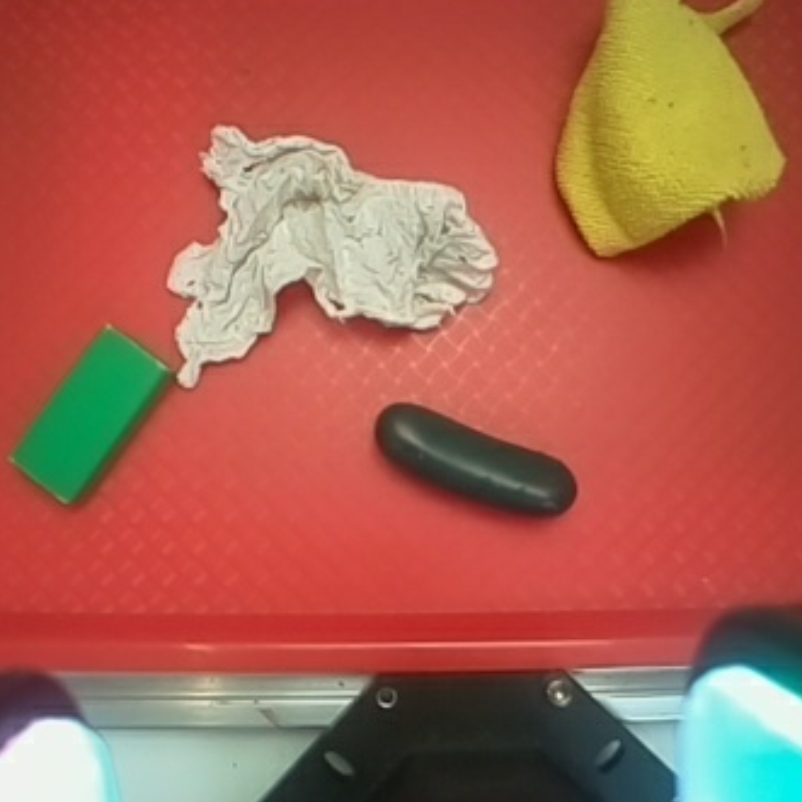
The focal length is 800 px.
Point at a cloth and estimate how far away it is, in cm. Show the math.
Location: (662, 119)
Edge pixels: (568, 117), (756, 97)
Size in pixels = √((756 - 568)² + (117 - 97)²) = 189 px
Actual size ≈ 6.5 cm
Depth = focal length · actual size / size in pixels = 800 · 6.5 / 189 = 27.5 cm
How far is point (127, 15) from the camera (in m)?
0.308
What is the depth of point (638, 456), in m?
0.295
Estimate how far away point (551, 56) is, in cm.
30.8
